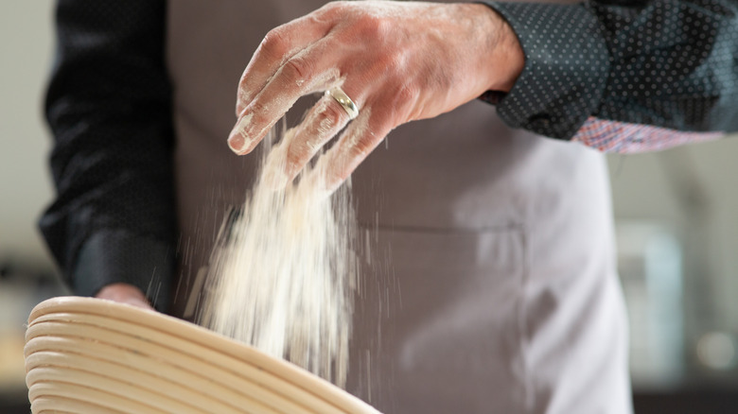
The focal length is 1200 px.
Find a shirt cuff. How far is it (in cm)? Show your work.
Position in the image: (125, 266)
Endpoints: (77, 259), (172, 272)
Size in the image = √((172 − 77)² + (272 − 259)²) = 96 px
Physical size ≈ 10.5 cm
Distance = focal length × physical size / size in the image = 1200 × 10.5 / 96 = 131.2 cm
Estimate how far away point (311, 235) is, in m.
1.129
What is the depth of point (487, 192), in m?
1.340
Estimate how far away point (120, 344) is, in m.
0.872
